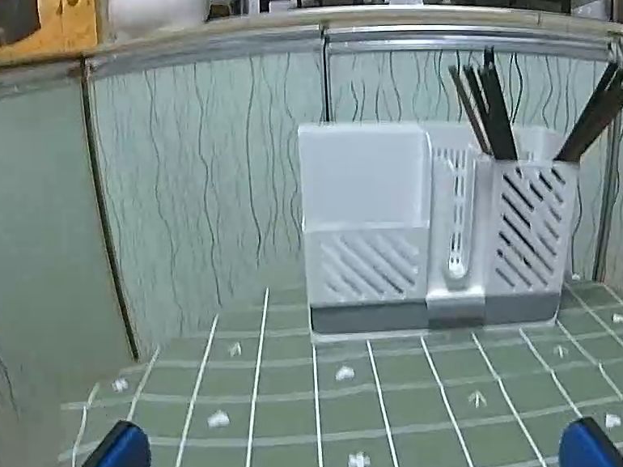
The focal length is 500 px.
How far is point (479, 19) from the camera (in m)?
0.640
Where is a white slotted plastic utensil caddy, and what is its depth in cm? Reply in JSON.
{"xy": [421, 234], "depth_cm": 40.5}
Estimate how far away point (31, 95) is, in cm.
63.8
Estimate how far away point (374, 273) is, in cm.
41.9
